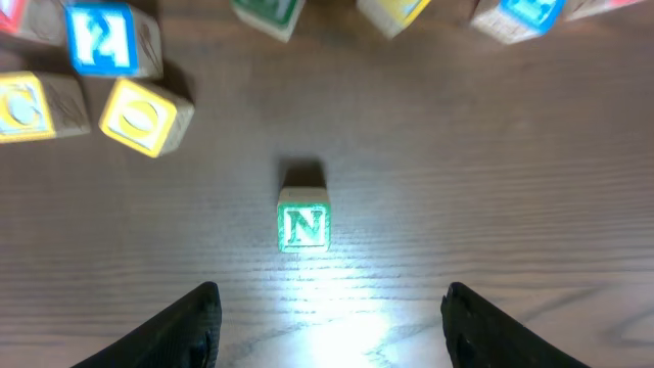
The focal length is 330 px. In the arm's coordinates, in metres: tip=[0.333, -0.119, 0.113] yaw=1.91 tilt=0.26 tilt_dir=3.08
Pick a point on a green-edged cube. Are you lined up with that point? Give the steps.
Green-edged cube: at (302, 205)
Where the gripper would land: (310, 209)
Error right in the image ≈ -0.004 m
Error up in the image ≈ 0.003 m
Image right, in the arm's axes = (cos(yaw), sin(yaw)) = (cos(1.91), sin(1.91)) = (-0.333, 0.943)
Image up, in the arm's axes = (-sin(yaw), cos(yaw)) = (-0.943, -0.333)
Move = error right × image right + error up × image up = -0.004 × (-0.333, 0.943) + 0.003 × (-0.943, -0.333) = (-0.001, -0.005) m
Target = tip + move = (0.333, -0.119) + (-0.001, -0.005) = (0.332, -0.124) m
Distance to move = √((-0.001)² + (-0.005)²) = 0.005 m
Lined up (within 0.02 m)? 0.005 < 0.02, so yes
